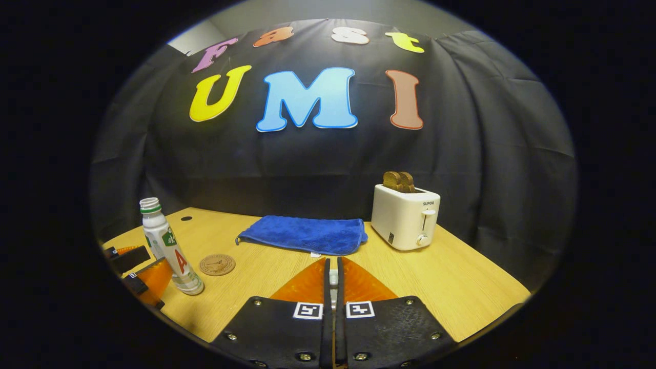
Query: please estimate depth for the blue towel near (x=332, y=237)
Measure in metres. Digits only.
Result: 0.417
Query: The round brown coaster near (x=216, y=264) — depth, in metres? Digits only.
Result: 0.267
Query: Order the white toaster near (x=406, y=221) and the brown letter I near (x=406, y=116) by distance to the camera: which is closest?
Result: white toaster
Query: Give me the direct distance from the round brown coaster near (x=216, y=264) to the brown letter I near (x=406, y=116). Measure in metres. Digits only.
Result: 0.833
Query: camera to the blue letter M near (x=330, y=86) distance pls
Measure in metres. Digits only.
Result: 0.527
